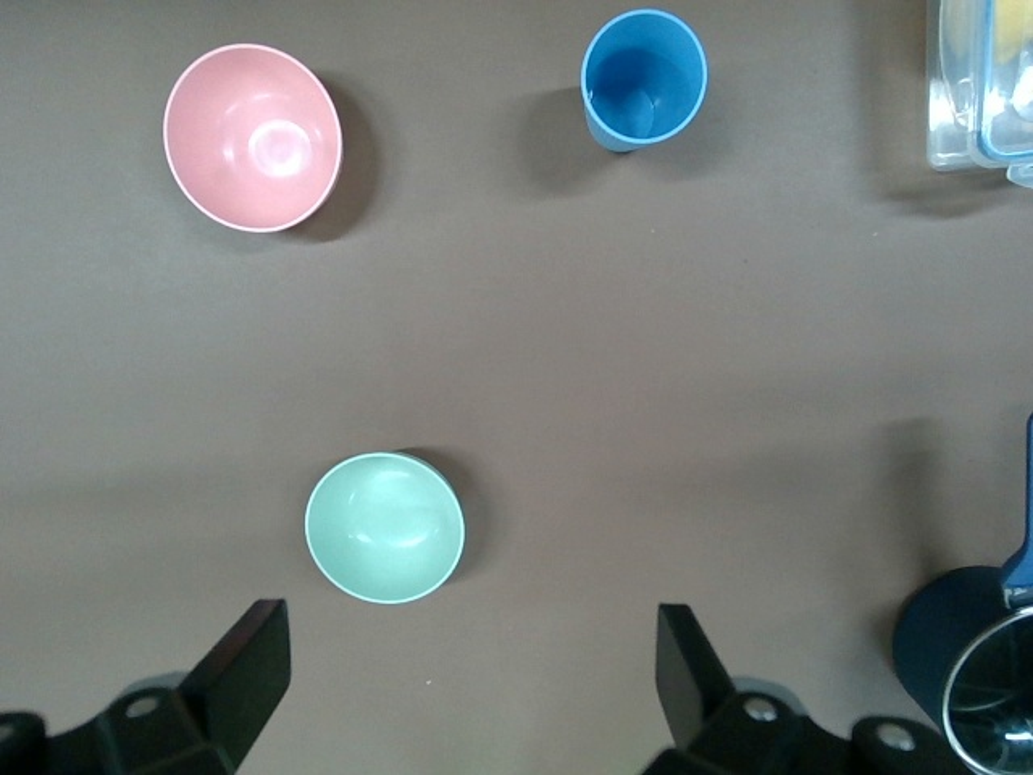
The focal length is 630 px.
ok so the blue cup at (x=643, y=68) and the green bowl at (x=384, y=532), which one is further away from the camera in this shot green bowl
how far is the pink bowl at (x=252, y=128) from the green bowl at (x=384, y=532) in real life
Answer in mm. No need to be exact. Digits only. 368
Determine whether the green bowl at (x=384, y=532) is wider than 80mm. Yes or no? Yes
